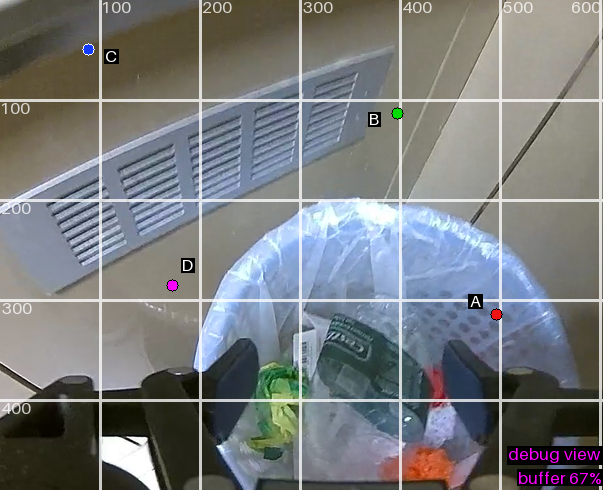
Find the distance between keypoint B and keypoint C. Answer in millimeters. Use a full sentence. Measured in 3D, the distance from keypoint B to keypoint C is 231 millimeters.
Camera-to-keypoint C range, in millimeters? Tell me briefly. Keypoint C is at a depth of 154 millimeters.
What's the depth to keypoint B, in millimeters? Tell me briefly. Measured from the camera, keypoint B is 332 millimeters away.
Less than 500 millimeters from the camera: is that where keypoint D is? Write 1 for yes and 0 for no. 1
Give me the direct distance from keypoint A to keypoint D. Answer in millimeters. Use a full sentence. The Euclidean distance from keypoint A to keypoint D measures 237 millimeters.
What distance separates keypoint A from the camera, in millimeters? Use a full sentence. The z-distance from the camera to keypoint A is 341 millimeters.
